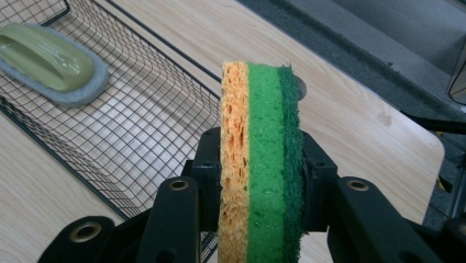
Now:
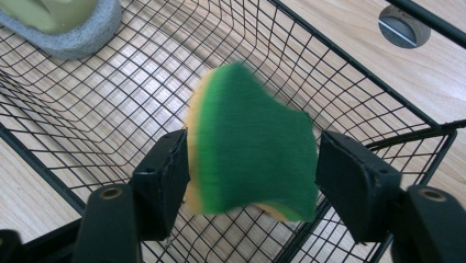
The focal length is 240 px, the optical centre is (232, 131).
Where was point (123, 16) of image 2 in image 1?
[110, 79]
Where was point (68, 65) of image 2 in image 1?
[70, 111]
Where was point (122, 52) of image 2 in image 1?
[108, 102]
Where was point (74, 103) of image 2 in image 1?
[74, 136]
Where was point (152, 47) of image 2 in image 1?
[129, 100]
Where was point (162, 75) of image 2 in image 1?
[135, 118]
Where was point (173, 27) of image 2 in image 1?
[143, 87]
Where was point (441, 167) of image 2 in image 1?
hidden
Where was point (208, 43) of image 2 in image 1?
[166, 97]
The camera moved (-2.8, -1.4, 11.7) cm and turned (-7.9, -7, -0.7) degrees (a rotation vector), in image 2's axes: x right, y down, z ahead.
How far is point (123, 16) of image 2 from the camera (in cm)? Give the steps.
Match in image 1: (110, 79)
Lens distortion: small
Corrected for the turn = (110, 79) rotated by (7.9, 7, 0.7) degrees = (142, 46)
Shift in y = 46 - 16 = 30 px
Pixels from centre = 46 - 131 = -85 px
Depth = (focal length * move down - pixels from centre * move ahead) / shift = (240 * (-1.4) - (-85) * 11.7) / 30 = (-336 - (-994.5)) / 30 = 658.5 / 30 = 21.9 cm
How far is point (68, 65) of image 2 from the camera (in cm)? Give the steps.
Match in image 1: (70, 111)
Lens distortion: small
Corrected for the turn = (70, 111) rotated by (7.9, 7, 0.7) degrees = (107, 78)
Shift in x = 107 - 68 = 39 px
Pixels from centre = 107 - 232 = -125 px
Depth = (focal length * move right - pixels from centre * move ahead) / shift = (240 * (-2.8) - (-125) * 11.7) / 39 = (-672 - (-1462.5)) / 39 = 790.5 / 39 = 20.3 cm
